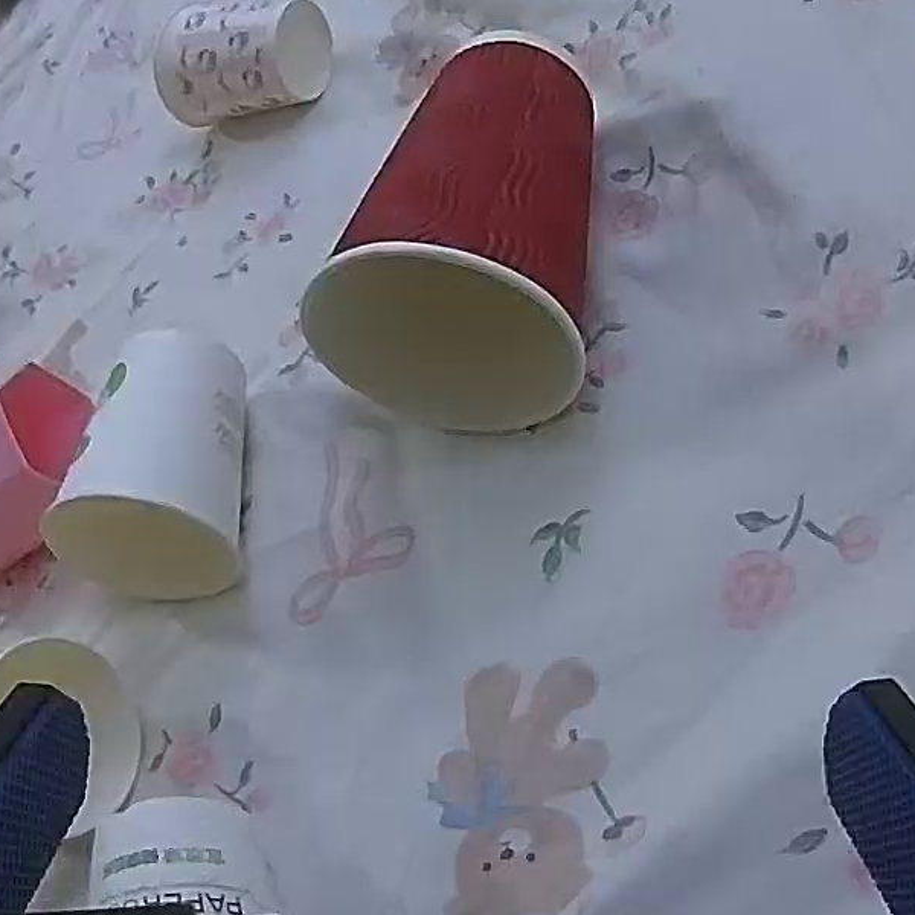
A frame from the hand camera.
If this photo were flipped top-to-bottom, on which side would the white cup at <141, 511> appear, left or right?
Answer:
left
In a right-to-left scan of the image, is the white cup at <141, 511> met before or after the midpoint?
Answer:
after
